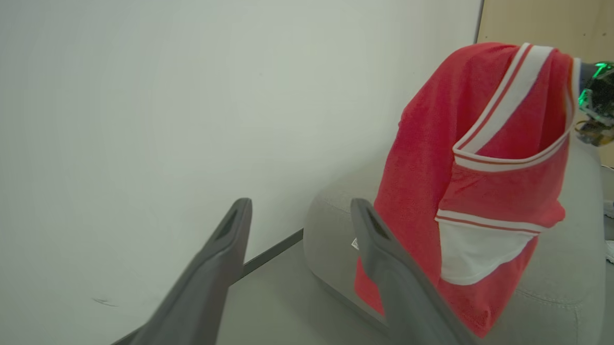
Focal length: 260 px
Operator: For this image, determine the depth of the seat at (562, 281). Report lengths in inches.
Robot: 13.5 in
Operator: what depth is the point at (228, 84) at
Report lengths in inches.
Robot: 24.5 in
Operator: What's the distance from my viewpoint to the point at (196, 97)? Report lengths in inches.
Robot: 22.8 in
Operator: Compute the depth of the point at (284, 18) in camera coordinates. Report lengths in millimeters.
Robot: 668 mm
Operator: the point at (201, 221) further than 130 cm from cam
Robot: nope
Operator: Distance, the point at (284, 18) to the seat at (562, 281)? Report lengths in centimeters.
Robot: 78.0 cm
